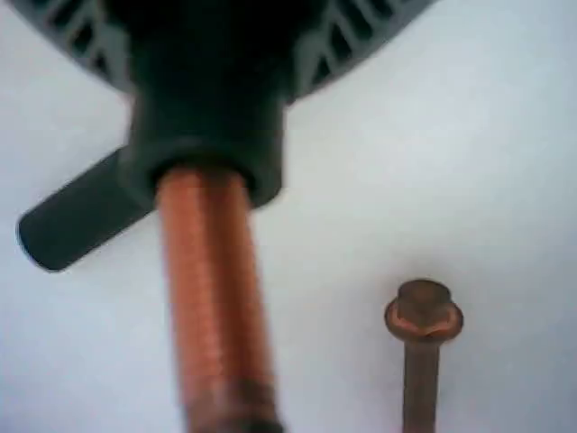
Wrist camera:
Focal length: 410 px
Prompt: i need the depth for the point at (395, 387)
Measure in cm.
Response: 20.7cm

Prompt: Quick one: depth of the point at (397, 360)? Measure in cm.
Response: 20.9cm

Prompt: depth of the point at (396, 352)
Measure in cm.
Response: 20.9cm

